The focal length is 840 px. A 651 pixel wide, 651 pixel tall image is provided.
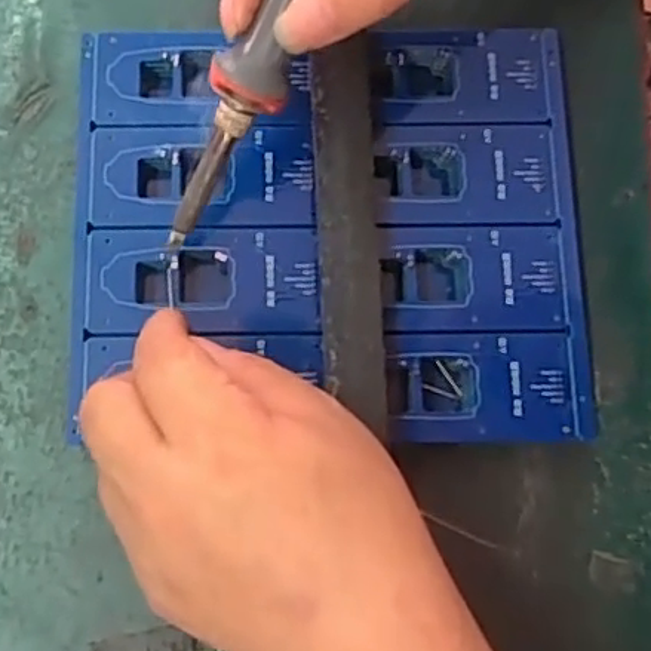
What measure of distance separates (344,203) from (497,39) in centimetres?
9.9

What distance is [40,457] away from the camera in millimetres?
322

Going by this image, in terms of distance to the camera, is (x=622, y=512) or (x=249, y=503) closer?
(x=249, y=503)

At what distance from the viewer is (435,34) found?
33.5cm

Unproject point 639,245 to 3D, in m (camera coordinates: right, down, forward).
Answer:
(0.127, -0.034, 0.352)

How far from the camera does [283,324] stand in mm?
319

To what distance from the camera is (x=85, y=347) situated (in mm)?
309

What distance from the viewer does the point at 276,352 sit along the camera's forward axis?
12.50 inches

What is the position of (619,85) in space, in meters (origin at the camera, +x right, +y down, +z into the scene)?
(0.124, -0.103, 0.359)

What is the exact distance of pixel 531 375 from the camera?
0.32 metres

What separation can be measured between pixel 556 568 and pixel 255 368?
0.464 feet

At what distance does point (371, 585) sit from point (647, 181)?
0.21 meters

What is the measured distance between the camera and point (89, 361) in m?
0.31

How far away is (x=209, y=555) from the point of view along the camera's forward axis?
241 millimetres

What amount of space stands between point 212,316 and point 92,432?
0.07m

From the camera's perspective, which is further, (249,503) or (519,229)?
(519,229)

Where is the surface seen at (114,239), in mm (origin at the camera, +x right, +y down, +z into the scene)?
(-81, -33, 315)

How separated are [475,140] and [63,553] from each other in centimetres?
22.5

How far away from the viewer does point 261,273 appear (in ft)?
1.05

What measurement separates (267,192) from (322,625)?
15.8 centimetres
